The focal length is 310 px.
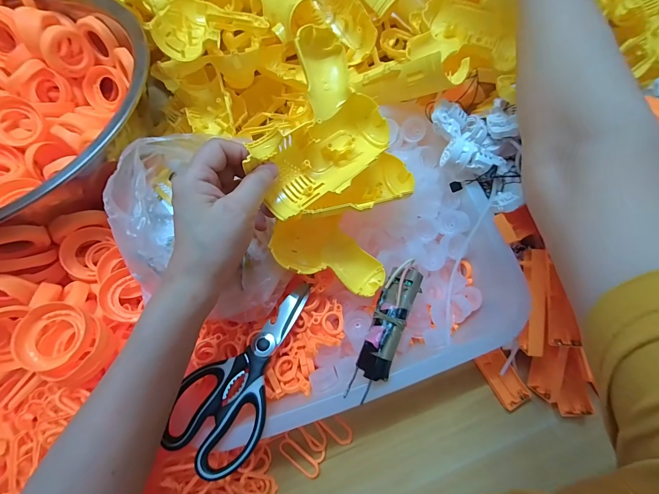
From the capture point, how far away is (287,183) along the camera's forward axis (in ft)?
0.907

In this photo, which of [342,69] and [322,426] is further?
[322,426]

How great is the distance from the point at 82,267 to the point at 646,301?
0.475 metres

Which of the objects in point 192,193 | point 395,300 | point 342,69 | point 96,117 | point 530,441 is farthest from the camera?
point 96,117

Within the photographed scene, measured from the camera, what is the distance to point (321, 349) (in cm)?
33.3

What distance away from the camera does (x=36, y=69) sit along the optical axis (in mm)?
405

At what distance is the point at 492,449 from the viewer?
0.353 metres

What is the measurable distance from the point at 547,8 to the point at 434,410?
41.0 centimetres

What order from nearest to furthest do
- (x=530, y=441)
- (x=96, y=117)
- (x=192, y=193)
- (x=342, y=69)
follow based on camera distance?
1. (x=192, y=193)
2. (x=342, y=69)
3. (x=530, y=441)
4. (x=96, y=117)

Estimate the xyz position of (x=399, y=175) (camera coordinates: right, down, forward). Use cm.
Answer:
(7.4, -7.6, 32.5)

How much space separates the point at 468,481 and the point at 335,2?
621mm

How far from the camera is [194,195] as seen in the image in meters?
0.224

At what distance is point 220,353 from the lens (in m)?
0.317

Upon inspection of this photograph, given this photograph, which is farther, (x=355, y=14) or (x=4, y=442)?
(x=355, y=14)

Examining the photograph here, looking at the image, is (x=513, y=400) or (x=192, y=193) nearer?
(x=192, y=193)

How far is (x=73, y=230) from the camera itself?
0.337 meters

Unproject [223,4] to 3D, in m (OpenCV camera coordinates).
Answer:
(-0.149, -0.343, 0.437)

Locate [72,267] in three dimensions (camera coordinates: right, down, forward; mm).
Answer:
(-277, 22, 338)

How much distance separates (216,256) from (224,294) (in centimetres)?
8.6

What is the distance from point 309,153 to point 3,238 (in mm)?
316

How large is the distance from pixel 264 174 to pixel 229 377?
0.626 ft

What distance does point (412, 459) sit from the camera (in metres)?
0.362

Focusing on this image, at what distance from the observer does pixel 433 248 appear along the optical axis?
0.347 m
